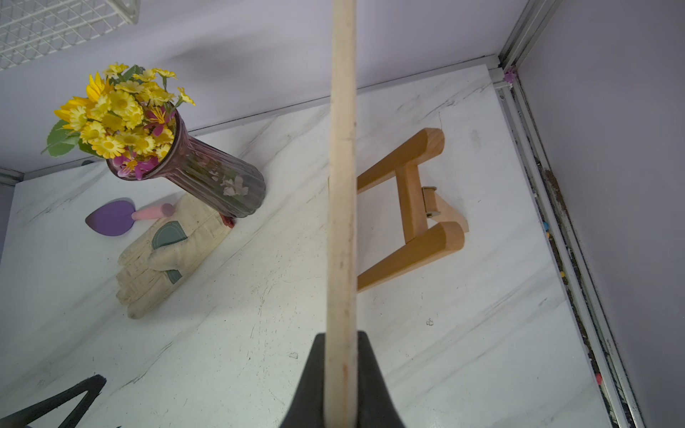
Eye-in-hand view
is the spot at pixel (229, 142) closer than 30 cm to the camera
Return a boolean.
false
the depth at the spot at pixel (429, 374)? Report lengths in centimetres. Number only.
35.8
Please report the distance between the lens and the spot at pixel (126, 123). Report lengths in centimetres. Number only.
24.1
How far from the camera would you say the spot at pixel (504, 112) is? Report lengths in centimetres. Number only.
43.7
